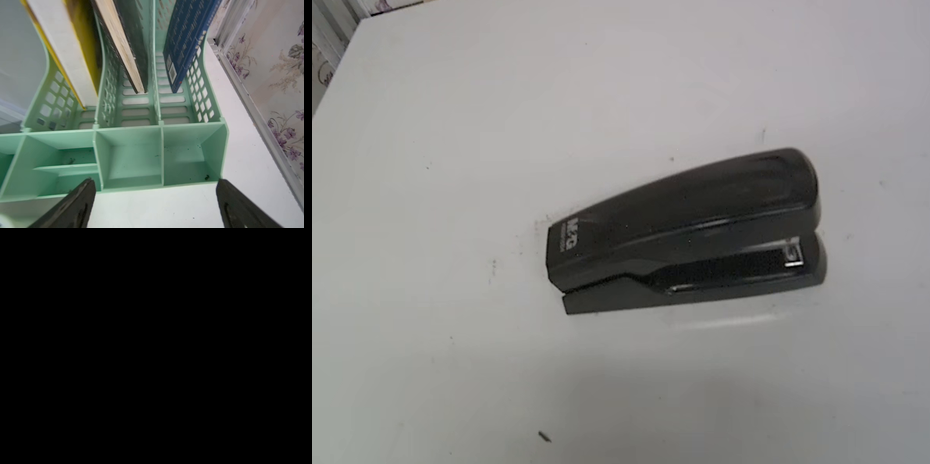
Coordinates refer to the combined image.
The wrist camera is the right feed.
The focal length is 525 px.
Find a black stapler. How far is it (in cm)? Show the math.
Position in the image: (684, 232)
Edge pixels: (545, 256), (820, 214)
Apparent span = sqrt((820 - 545)^2 + (256 - 214)^2) = 278 px
Physical span ≈ 10.0 cm
Depth = focal length * physical span / apparent span = 525 * 10.0 / 278 = 18.9 cm
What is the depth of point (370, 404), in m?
0.23
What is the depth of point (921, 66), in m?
0.24
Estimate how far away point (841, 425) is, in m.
0.17
